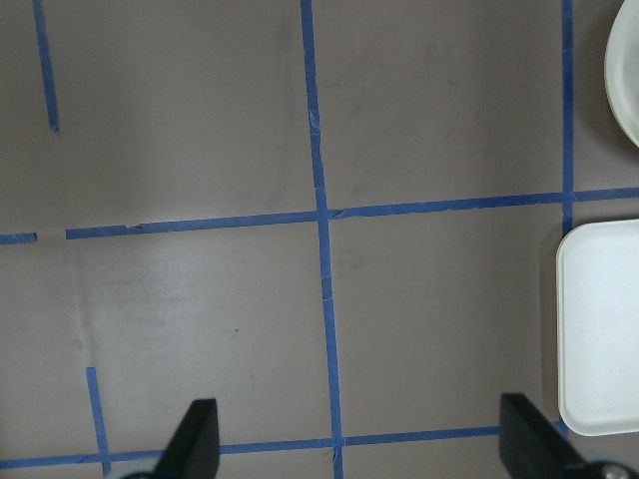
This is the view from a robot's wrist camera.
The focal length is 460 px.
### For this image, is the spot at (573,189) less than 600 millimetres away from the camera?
Yes.

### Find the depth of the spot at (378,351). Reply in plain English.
The photo places the spot at (378,351) at a depth of 473 millimetres.

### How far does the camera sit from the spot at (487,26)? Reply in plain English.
Judging by eye, the spot at (487,26) is 424 millimetres from the camera.

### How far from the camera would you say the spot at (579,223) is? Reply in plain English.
The camera is separated from the spot at (579,223) by 454 millimetres.

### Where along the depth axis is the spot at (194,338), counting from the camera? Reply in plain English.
The range from the camera to the spot at (194,338) is 470 millimetres.

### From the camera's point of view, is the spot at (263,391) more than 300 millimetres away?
Yes.

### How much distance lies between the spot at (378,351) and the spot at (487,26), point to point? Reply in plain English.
Between the spot at (378,351) and the spot at (487,26), the distance is 327 millimetres.

